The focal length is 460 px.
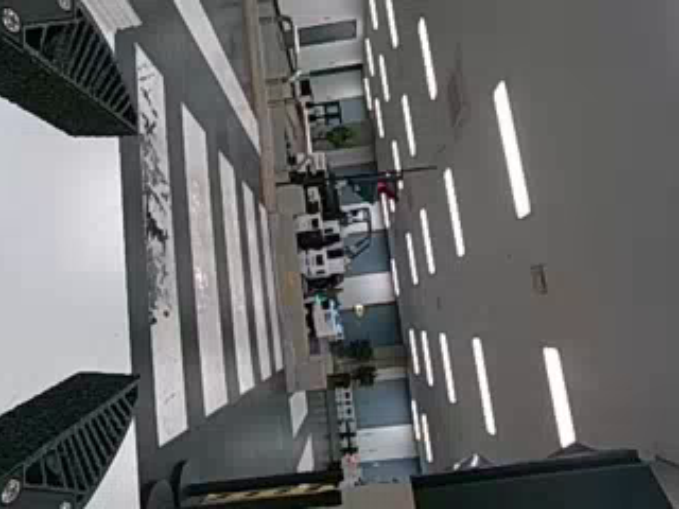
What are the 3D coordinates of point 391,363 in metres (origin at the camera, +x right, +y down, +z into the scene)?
(1.553, 3.341, 14.228)

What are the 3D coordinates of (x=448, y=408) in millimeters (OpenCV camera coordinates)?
(2060, 2935, 8932)

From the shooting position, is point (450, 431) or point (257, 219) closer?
point (257, 219)

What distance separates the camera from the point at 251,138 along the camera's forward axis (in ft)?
20.248

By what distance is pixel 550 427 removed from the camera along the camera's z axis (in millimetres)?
4290

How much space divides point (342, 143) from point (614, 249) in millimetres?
11461

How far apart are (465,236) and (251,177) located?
2.993 metres

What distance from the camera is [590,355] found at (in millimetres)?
3404

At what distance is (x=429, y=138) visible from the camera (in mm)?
7803

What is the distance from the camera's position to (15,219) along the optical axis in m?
0.415

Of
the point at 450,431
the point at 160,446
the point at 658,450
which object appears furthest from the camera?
the point at 450,431

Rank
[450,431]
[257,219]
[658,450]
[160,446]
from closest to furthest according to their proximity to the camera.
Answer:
[160,446]
[658,450]
[257,219]
[450,431]

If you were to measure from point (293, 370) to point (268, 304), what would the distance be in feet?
4.499

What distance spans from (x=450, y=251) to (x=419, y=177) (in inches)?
88.90

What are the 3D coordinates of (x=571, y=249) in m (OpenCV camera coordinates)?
(1.697, -0.039, 3.494)

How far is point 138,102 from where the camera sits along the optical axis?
2.559 meters

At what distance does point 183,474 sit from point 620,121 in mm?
3175

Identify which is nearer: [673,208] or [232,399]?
[673,208]

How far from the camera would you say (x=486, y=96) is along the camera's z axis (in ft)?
15.955

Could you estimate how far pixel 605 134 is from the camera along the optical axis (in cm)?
290.5

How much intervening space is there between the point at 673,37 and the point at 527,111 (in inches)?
65.84

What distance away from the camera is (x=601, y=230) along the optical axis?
3065 millimetres

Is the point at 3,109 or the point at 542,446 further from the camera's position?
the point at 542,446
